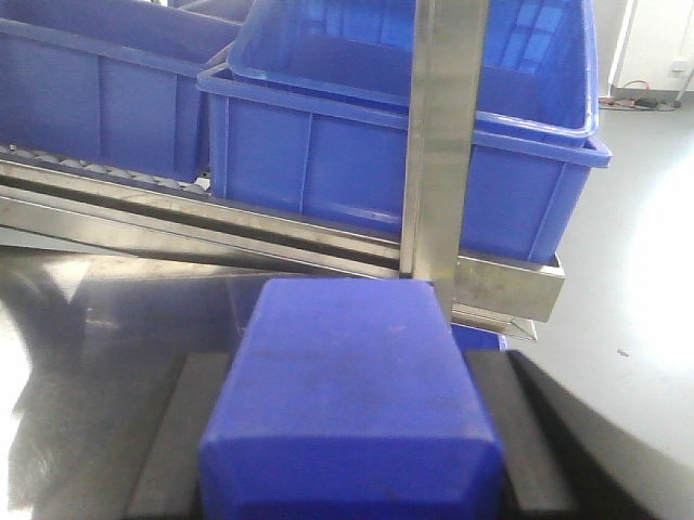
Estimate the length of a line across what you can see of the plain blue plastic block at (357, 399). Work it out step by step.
Real size ≈ 3.9 cm
Edges: (219, 399), (479, 399)
Apparent size = 479 − 219 = 260 px
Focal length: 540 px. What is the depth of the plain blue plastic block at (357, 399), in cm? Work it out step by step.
Distance = focal length × real size ÷ apparent size = 540 × 3.9 ÷ 260 = 8.1 cm
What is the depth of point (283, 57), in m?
0.797
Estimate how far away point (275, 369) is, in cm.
8.9
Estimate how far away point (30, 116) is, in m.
0.726
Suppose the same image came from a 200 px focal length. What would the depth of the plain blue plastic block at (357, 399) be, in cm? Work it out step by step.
Distance = focal length × real size ÷ apparent size = 200 × 3.9 ÷ 260 = 3.0 cm
